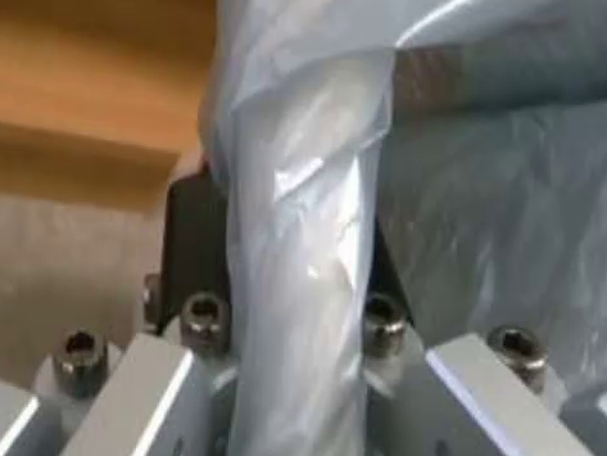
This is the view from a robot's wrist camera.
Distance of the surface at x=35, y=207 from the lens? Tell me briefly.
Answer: Looks like 42.8cm.
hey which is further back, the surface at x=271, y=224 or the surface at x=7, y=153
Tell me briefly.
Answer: The surface at x=7, y=153.
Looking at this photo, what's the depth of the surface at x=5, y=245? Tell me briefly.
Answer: 40.4cm from the camera.
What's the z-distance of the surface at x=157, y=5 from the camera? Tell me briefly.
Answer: Somewhere near 50.0cm.
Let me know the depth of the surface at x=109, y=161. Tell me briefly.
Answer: 42.7cm or so.
